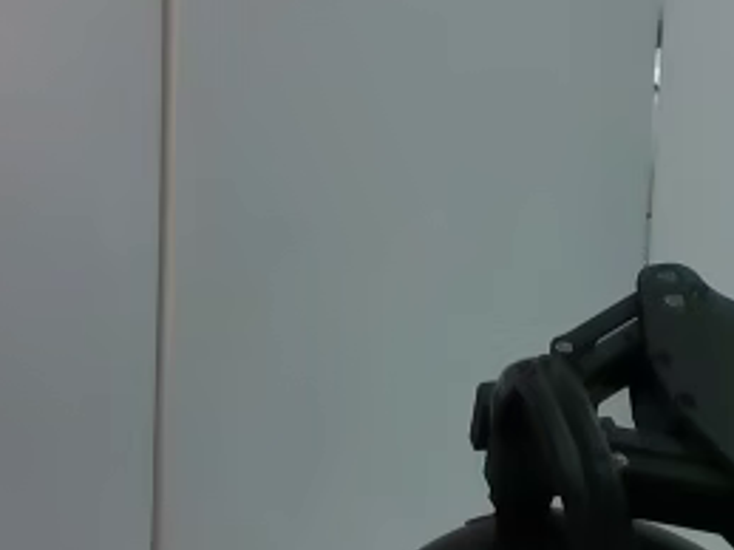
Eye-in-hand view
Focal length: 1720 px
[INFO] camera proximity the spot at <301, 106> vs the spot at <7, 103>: The spot at <7, 103>
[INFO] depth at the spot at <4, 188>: 589 millimeters
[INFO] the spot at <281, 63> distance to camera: 707 millimeters
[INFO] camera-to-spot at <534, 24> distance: 871 millimeters
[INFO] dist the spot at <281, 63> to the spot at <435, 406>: 195 millimeters
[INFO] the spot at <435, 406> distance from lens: 816 millimeters
